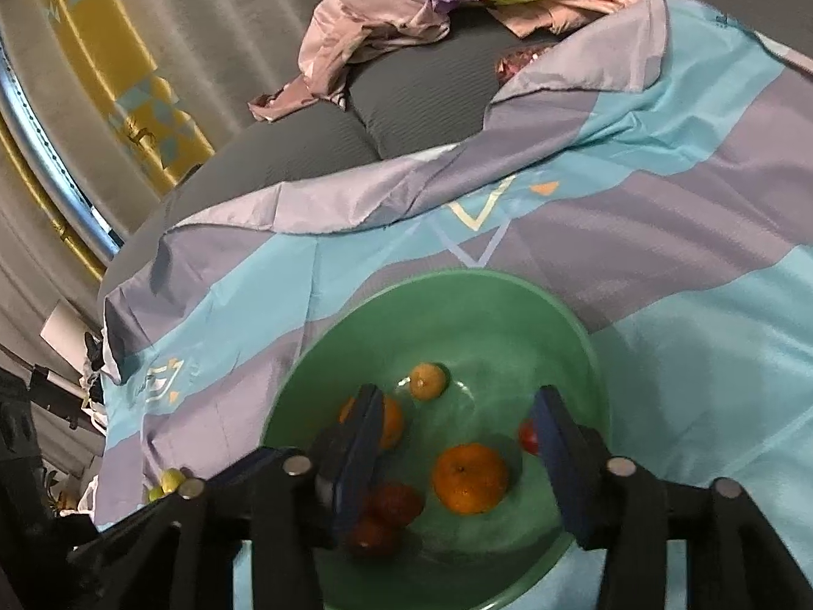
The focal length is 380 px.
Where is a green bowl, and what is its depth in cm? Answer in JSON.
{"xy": [436, 283], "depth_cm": 24.1}
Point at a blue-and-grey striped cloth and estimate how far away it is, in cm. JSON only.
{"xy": [735, 359], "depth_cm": 19.7}
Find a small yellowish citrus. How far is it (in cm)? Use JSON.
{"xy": [430, 381], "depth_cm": 25.9}
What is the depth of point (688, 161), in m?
0.345
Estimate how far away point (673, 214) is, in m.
0.299
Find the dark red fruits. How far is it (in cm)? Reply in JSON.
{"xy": [393, 505], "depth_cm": 20.3}
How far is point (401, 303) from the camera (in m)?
0.253
